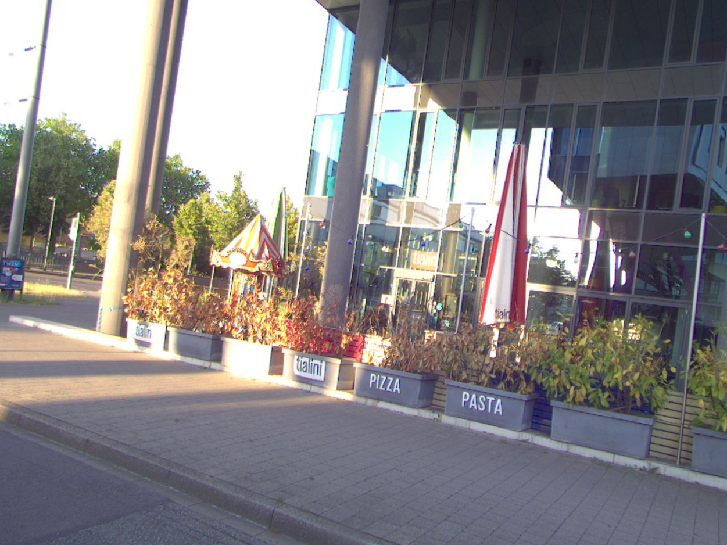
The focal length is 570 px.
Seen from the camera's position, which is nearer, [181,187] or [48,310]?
[48,310]

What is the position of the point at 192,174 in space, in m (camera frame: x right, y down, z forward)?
(-23.10, -12.72, 79.59)

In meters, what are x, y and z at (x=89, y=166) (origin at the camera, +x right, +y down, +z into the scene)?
(-33.92, -12.61, 73.87)

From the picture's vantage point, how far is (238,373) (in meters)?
8.73

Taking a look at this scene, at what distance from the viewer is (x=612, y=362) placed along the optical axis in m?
5.93

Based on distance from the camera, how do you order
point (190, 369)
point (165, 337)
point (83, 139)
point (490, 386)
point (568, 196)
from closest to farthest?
point (490, 386), point (190, 369), point (165, 337), point (568, 196), point (83, 139)

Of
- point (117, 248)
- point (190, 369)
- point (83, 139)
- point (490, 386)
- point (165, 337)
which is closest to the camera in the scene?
point (490, 386)

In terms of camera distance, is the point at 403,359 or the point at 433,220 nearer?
the point at 403,359

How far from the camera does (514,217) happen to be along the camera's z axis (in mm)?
10503

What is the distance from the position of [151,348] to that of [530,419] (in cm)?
648

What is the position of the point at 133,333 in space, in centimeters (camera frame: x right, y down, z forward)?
(-394, 102, 1005)

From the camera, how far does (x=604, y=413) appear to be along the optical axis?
5.82m

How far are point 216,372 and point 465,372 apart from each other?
13.0 ft

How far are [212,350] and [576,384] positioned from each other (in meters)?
5.55

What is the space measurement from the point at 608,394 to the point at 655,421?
542 mm

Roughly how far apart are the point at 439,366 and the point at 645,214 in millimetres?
9064

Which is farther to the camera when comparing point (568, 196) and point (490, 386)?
point (568, 196)

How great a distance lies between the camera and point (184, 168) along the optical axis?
76242 millimetres

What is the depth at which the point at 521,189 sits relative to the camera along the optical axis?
34.8 ft

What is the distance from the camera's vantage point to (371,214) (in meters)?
18.1

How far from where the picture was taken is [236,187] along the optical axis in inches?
1234

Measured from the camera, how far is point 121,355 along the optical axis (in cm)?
946

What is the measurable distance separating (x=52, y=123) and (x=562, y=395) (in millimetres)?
79429
